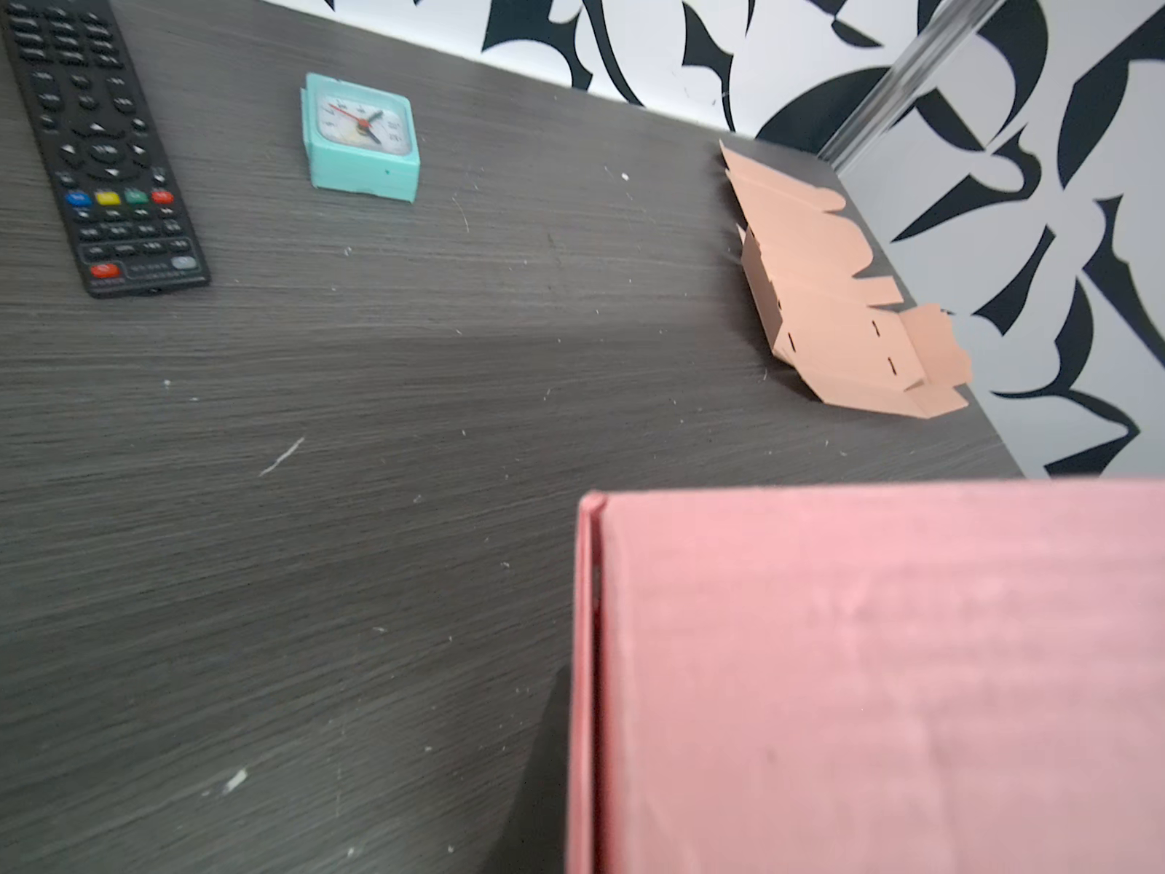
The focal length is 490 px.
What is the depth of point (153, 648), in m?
0.178
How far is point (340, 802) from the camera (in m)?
0.181
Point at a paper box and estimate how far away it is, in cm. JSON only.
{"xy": [877, 359], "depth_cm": 49.6}
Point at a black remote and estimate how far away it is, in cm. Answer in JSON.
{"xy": [120, 202], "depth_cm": 22.7}
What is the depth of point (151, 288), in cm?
22.5
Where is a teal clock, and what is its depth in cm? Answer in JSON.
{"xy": [357, 122], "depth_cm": 29.7}
